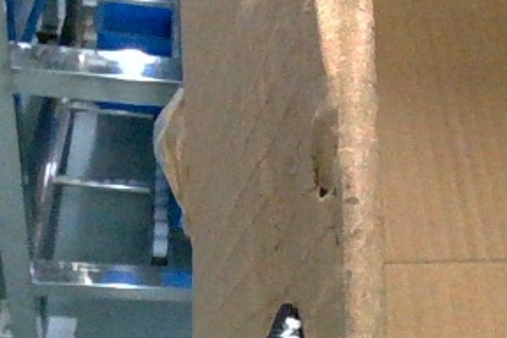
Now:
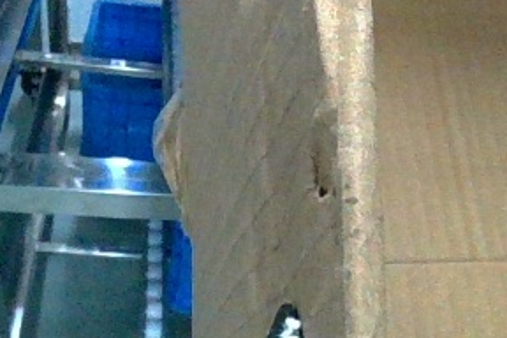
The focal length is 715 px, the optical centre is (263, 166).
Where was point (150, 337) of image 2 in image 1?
[157, 251]
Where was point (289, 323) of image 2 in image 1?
on the gripper
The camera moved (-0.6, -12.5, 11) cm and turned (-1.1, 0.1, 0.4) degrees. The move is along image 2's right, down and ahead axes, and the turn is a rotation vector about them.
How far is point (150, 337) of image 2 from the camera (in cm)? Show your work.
In image 1: (157, 251)
Lens distortion: small
Without the rotation = (157, 251) rotated by (1.1, -0.1, -0.4) degrees = (156, 238)
Disparity in y = 238 - 337 = -99 px
Pixels from centre = 238 - 166 = 72 px
Depth = (focal length × move down - pixels from centre × move ahead) / disparity = (715 × (-12.5) - 72 × 11) / (-99) = (-8937.5 - 792) / (-99) = -9729.5 / (-99) = 98.3 cm
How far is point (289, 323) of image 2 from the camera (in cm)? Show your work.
In image 1: it moves with the camera, so can't triangulate
Estimated depth ≈ 8.7 cm
